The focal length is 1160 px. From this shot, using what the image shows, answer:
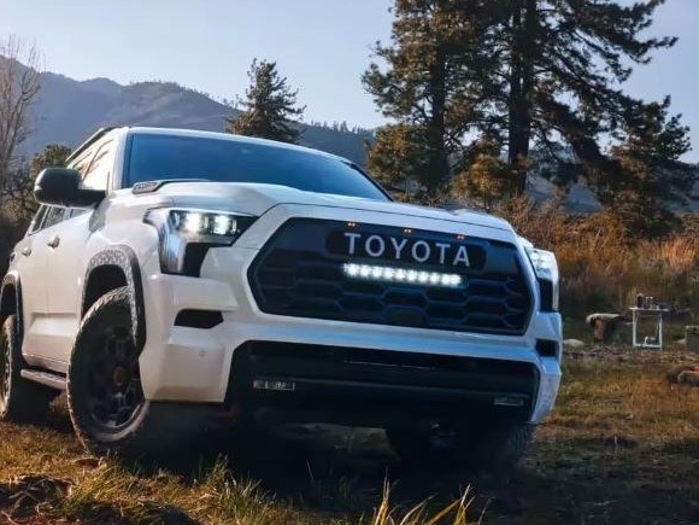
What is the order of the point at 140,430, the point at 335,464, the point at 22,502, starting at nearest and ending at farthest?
the point at 22,502
the point at 140,430
the point at 335,464

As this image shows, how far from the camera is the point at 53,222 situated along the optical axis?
7.09 m

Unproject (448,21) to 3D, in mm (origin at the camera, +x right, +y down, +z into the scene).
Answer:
(3011, -7399, 35994)

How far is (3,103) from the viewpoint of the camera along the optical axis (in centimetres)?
5746

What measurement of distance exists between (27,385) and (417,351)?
10.7 feet

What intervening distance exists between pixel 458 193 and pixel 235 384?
93.8ft

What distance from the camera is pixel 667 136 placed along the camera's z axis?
3549 centimetres

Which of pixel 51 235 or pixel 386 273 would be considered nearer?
pixel 386 273

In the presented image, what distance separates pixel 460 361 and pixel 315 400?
2.23 feet

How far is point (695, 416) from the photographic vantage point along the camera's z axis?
30.7 feet

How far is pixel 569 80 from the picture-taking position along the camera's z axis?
120ft

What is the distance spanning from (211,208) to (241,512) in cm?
136

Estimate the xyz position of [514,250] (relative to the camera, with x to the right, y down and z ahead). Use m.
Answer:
(0.72, -0.05, 5.20)

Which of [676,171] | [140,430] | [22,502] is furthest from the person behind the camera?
[676,171]

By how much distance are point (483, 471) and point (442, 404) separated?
966mm

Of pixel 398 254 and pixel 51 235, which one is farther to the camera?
pixel 51 235

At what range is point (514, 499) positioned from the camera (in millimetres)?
5204

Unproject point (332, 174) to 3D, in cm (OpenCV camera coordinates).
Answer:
(-10, -49, 651)

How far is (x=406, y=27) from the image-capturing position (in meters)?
38.5

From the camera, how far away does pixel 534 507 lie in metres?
5.08

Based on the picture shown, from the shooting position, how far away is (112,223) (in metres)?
5.43

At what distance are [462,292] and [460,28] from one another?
103 ft

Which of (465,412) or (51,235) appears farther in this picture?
(51,235)
